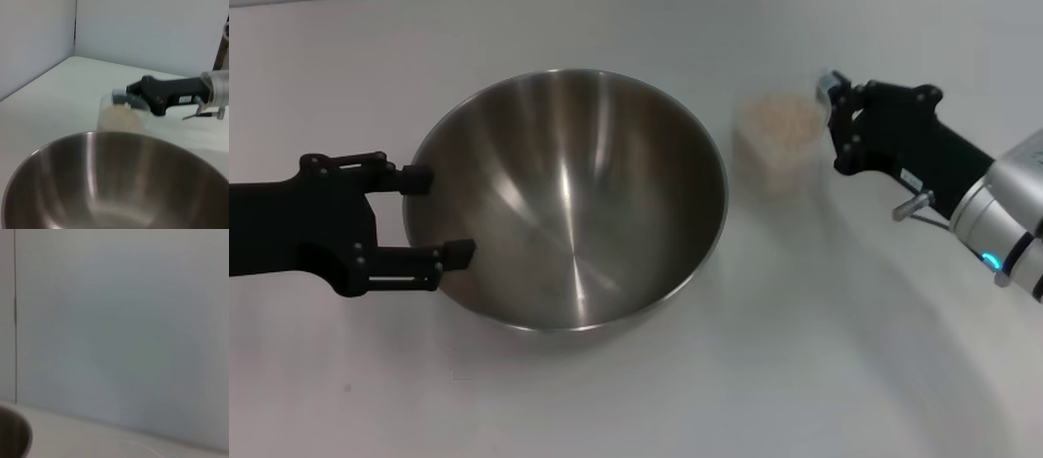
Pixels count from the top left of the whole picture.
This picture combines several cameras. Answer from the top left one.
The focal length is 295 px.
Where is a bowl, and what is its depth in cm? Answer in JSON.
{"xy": [129, 190], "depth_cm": 36.8}
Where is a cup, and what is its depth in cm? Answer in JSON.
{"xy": [122, 117], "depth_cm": 42.4}
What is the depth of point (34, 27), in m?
0.656
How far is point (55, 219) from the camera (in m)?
0.330
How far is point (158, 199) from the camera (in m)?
0.357
